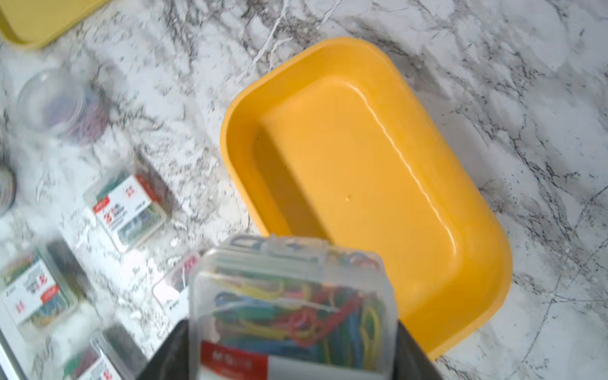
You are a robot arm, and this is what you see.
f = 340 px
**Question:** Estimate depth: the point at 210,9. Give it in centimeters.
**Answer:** 35.2 centimeters.

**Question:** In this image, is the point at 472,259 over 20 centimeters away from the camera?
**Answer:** Yes.

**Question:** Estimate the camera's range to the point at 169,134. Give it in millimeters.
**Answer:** 344 millimeters.

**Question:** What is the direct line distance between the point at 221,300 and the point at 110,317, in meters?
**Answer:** 0.315 meters.

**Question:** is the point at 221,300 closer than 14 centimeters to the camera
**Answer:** Yes.

